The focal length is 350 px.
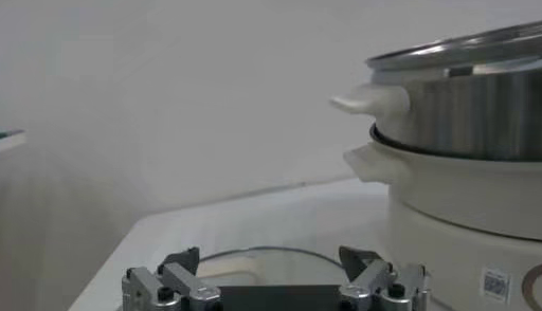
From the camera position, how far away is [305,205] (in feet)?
1.941

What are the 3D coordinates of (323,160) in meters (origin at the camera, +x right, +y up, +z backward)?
(0.099, -0.010, -0.681)

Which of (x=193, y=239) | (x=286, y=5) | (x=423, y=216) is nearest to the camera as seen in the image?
(x=423, y=216)

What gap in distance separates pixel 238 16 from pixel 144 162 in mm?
328

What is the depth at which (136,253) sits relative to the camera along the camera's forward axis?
1.792 feet

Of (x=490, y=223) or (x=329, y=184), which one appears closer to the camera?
(x=490, y=223)

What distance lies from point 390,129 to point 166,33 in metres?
0.468

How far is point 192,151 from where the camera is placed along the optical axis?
0.677 metres

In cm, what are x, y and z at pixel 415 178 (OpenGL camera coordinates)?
(11.5, -1.9, -28.7)

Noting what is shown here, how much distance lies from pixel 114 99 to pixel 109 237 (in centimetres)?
29.5

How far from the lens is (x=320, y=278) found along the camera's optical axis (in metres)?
0.380

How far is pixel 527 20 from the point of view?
624 mm

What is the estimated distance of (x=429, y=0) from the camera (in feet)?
2.009

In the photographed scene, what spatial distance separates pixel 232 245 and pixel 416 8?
497 millimetres

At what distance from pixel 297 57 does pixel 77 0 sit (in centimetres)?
40.3

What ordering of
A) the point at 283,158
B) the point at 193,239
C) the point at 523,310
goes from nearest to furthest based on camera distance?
the point at 523,310 < the point at 193,239 < the point at 283,158

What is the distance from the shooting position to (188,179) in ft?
2.267

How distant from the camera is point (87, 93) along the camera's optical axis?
64.7 cm

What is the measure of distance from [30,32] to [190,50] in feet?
0.974

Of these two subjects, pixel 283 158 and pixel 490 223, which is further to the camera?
pixel 283 158

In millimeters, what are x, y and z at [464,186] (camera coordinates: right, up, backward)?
(138, -23, -257)

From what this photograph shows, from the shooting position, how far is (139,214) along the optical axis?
2.328 ft
